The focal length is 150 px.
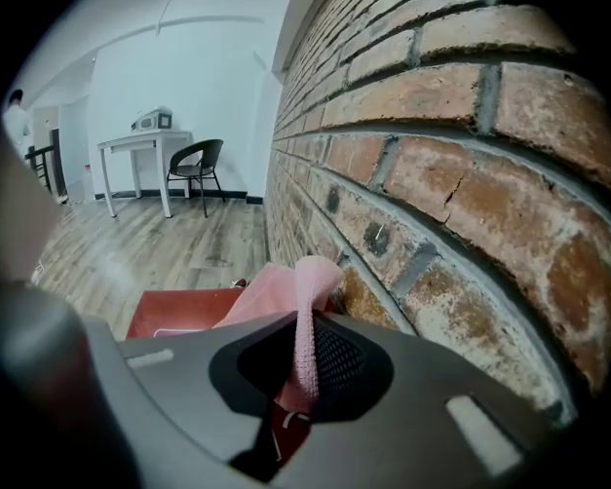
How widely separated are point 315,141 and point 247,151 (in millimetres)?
1564

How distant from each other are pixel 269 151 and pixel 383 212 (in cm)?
164.0

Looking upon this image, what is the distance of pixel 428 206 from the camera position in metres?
0.072

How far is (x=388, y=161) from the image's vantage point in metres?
0.099

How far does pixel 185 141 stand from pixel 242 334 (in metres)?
2.014

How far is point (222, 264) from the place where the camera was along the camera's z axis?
838mm

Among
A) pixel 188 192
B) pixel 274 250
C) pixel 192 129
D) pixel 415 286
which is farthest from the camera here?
pixel 188 192

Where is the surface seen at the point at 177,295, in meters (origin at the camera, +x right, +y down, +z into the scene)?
(-0.121, 0.049, 0.110)

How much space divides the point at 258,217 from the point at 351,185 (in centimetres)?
139.9

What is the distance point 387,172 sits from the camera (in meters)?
0.101

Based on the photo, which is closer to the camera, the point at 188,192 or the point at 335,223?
the point at 335,223

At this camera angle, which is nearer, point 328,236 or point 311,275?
point 311,275

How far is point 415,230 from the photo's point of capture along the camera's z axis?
0.268 feet

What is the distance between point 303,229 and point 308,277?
0.614 feet

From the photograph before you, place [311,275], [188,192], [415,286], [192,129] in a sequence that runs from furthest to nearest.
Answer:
1. [188,192]
2. [192,129]
3. [311,275]
4. [415,286]

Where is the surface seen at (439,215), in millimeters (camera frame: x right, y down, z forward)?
(77, -16, 66)

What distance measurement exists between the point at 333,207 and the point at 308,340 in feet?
0.486

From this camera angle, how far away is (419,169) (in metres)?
0.075

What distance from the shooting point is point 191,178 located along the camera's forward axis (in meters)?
1.357

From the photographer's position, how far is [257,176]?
1.509 meters

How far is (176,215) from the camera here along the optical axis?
112.3 centimetres

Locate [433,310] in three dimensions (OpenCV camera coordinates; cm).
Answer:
(7.6, 4.0, 6.7)

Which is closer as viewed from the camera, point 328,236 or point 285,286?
point 285,286
